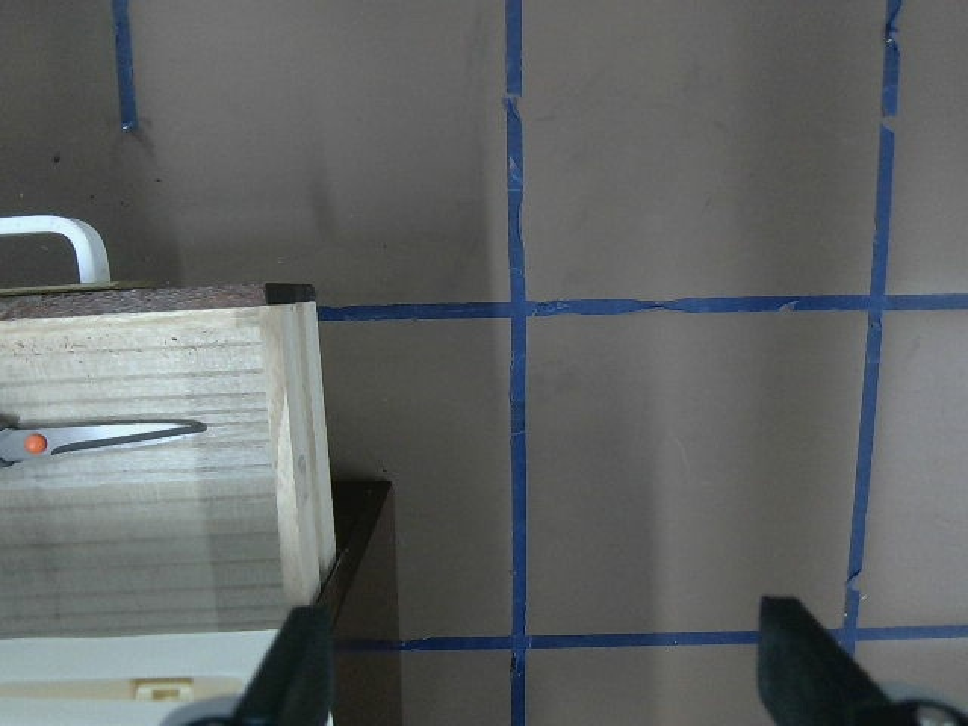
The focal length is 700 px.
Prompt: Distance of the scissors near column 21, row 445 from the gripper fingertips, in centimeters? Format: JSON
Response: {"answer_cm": 31.2}

